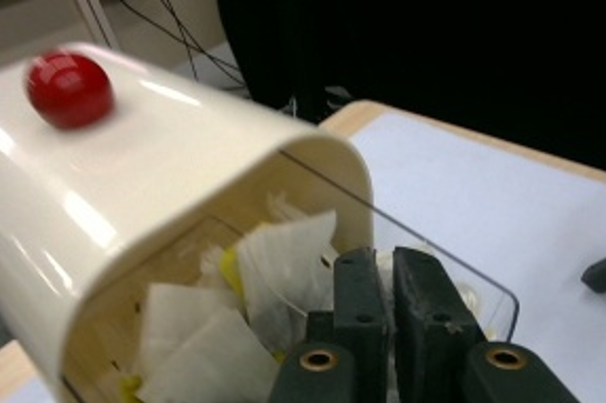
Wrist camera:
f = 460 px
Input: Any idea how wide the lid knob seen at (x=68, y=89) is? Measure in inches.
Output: 1.0 inches.
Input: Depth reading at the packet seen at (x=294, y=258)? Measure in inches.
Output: 6.0 inches.
